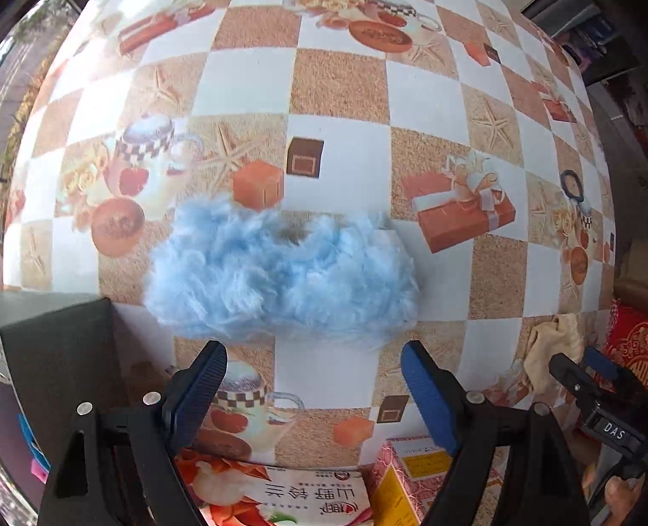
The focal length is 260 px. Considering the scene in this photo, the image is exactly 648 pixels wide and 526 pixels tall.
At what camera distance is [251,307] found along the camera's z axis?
125mm

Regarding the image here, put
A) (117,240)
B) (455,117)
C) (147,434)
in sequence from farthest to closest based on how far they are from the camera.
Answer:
(455,117), (117,240), (147,434)

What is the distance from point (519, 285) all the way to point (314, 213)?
173mm

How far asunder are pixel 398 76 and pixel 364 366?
20.5 cm

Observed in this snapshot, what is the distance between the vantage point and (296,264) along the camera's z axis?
0.13m

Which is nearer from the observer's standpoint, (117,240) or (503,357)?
(117,240)

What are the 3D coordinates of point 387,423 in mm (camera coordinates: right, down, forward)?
(47, 117, 160)

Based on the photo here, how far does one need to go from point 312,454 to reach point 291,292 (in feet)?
0.42

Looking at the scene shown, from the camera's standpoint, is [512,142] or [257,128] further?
[512,142]

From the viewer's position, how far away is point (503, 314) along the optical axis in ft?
0.55

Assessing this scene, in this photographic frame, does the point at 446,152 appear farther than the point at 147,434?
Yes

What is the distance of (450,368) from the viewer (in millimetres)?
163

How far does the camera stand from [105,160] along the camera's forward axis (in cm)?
12.9

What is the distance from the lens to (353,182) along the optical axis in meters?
0.15

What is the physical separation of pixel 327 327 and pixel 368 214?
0.230 ft

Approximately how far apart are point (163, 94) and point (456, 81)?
225 mm

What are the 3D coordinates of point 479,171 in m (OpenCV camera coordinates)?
(0.115, -0.069, 0.160)

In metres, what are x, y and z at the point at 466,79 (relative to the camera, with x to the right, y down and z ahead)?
(0.123, -0.158, 0.156)

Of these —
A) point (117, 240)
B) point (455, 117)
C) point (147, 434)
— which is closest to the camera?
point (147, 434)

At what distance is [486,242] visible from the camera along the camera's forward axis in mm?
163

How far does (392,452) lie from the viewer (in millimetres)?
146

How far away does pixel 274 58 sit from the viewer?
0.14 meters

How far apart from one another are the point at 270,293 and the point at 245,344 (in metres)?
0.04
